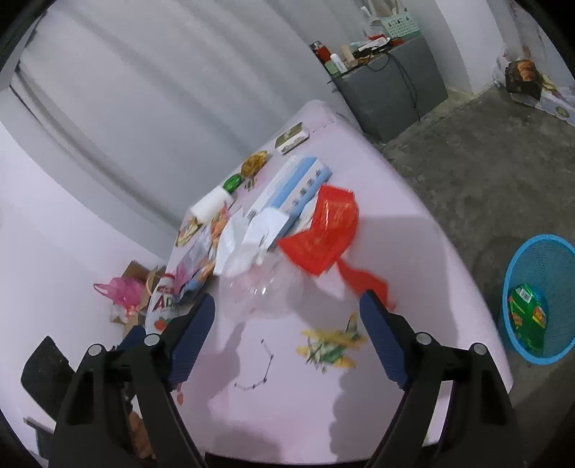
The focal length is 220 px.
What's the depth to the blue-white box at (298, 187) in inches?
approx. 10.9 inches
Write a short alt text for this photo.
Black gripper fingers in front of a pale, patterned surface with a jumble of bags and packaging on it.
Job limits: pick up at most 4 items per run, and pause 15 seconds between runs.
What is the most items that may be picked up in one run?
4 items
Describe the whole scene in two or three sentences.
A pale pink, patterned surface is covered with a loose pile of items, including red, white and clear pieces and a blue and white box. A grey cabinet with things on top stands at the back, and a round blue container sits on the grey floor to the right. Black gripper parts show along the bottom edge.
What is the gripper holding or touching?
Nothing that can be seen
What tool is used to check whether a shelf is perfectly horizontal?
A spirit level
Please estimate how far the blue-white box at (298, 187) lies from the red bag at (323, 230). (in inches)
approx. 2.9 inches
